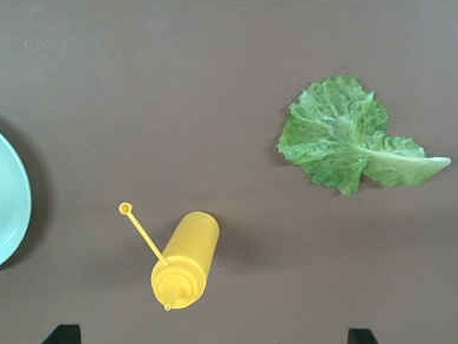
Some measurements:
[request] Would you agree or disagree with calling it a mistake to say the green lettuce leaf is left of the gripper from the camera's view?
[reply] Agree
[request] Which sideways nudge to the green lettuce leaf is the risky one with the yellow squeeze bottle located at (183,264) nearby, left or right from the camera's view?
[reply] Left
